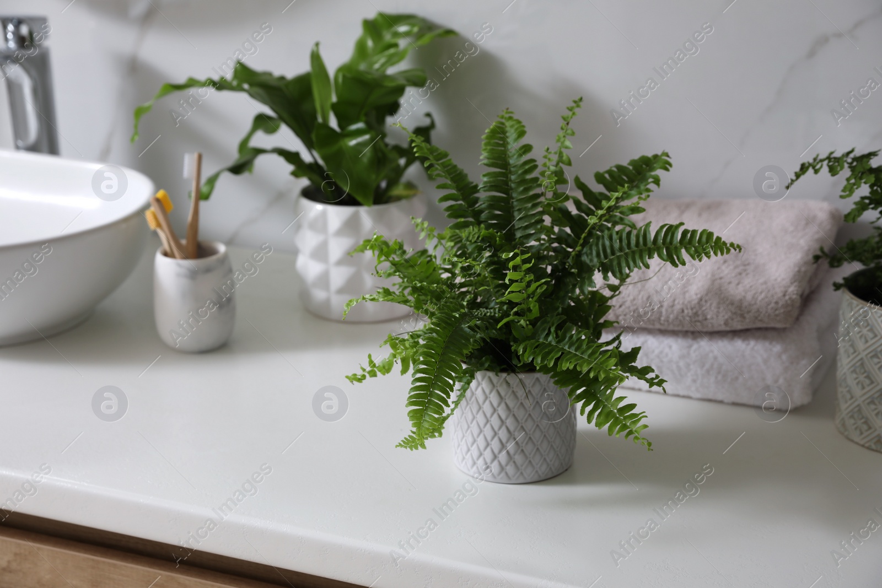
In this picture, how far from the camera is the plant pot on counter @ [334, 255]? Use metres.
In this image, the depth of the plant pot on counter @ [334, 255] is roughly 1.248 metres.
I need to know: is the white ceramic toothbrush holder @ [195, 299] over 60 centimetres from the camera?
Yes.
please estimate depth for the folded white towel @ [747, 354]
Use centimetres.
From the lens, the folded white towel @ [747, 354] is about 108.0 centimetres away.
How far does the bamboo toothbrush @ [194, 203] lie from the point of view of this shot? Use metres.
The bamboo toothbrush @ [194, 203] is at a depth of 1.214 metres.
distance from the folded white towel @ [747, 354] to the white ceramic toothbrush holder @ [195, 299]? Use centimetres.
A straight line from the folded white towel @ [747, 354] to the white ceramic toothbrush holder @ [195, 299] would be 54.6 centimetres long.
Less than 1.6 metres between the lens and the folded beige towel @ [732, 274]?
Yes.
